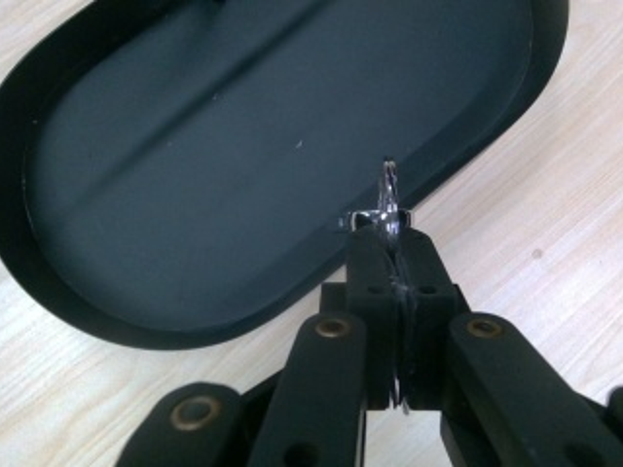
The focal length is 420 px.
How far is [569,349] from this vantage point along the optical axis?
238mm

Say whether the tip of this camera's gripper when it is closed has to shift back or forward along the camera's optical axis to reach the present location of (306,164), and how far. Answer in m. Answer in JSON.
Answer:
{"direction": "forward", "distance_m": 0.110}

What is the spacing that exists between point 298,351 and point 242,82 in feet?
0.597

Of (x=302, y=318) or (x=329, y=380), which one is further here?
(x=302, y=318)

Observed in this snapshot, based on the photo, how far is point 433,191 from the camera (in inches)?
9.00

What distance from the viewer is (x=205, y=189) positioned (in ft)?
0.718

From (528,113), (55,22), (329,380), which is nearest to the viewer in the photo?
(329,380)

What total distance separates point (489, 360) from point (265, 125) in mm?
182

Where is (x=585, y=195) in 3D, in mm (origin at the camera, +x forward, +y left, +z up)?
(237, -162, 23)

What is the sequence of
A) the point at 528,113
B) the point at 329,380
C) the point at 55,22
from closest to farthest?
the point at 329,380
the point at 55,22
the point at 528,113

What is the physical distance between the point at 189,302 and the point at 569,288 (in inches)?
8.44

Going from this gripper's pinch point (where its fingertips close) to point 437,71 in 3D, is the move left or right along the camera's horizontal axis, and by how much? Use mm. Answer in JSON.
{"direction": "right", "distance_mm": 51}

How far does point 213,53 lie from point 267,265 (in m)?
0.111

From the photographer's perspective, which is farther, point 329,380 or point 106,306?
point 106,306

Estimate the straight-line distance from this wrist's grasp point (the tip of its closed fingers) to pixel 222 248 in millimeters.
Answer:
125

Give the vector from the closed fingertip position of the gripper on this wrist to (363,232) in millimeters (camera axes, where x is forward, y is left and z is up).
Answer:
(14, 3, 8)

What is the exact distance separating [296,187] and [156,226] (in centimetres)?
7.3

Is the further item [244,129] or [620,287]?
[620,287]

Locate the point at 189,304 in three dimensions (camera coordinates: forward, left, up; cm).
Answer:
(22.0, 6.1, -3.6)

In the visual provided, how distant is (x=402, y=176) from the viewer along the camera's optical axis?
227 mm

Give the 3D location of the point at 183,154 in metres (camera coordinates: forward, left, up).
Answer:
(0.218, 0.063, 0.040)

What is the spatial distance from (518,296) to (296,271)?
0.128m

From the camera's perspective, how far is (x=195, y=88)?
21.7 cm

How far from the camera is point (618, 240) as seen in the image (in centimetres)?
24.0

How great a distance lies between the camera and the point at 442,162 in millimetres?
228

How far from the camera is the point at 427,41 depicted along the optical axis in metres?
0.226

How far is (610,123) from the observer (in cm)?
23.7
